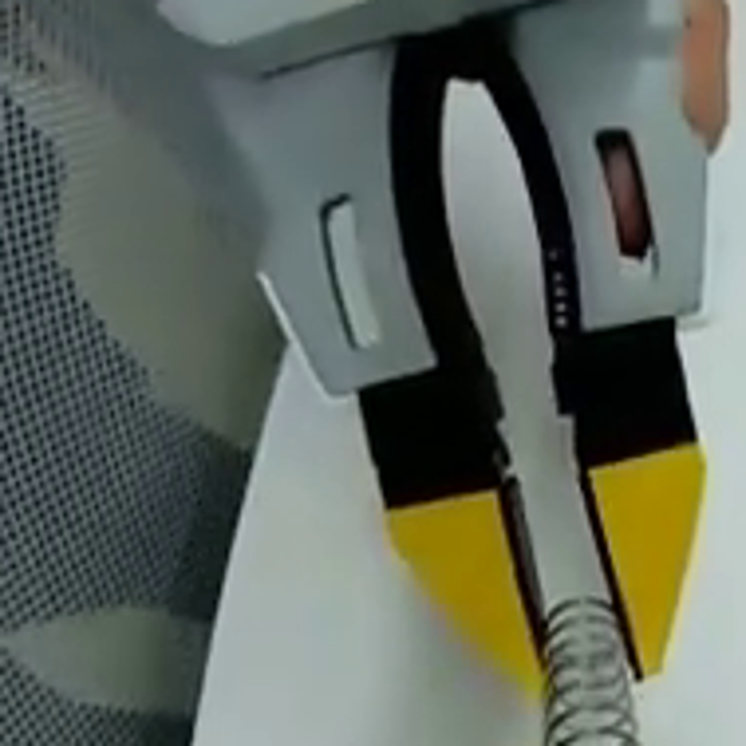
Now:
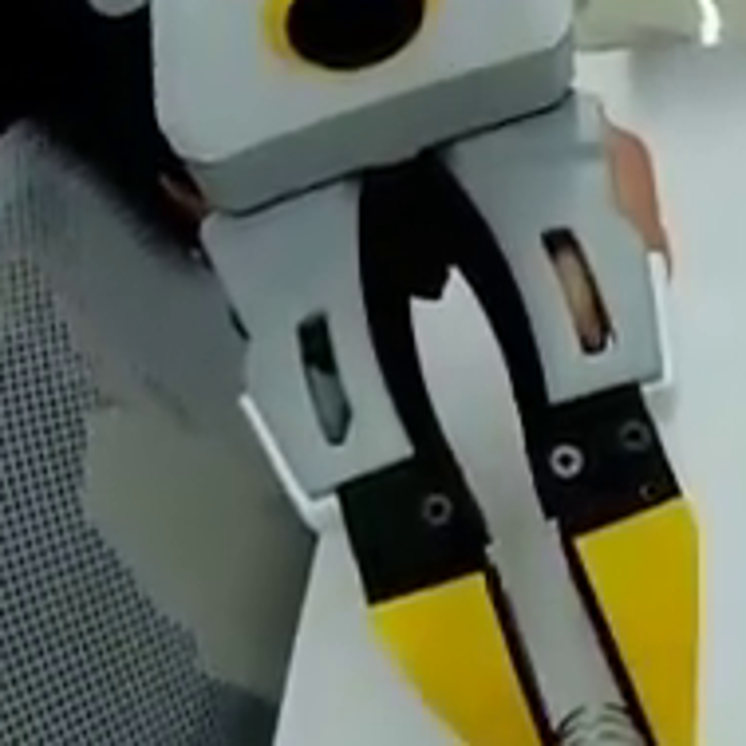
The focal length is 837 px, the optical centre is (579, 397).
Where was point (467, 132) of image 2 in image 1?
moved
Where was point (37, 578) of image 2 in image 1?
[7, 343]
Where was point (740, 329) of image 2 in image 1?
out of view
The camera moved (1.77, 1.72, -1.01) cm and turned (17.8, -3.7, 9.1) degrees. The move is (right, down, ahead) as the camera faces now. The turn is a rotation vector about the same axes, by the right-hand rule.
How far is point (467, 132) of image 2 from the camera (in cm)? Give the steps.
Match in image 1: it moved, so can't triangulate
Depth by eye ~ 15.6 cm
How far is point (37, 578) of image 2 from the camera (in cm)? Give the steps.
Match in image 1: (7, 343)
Lens distortion: too large to triangulate
Depth by eye ~ 21.1 cm
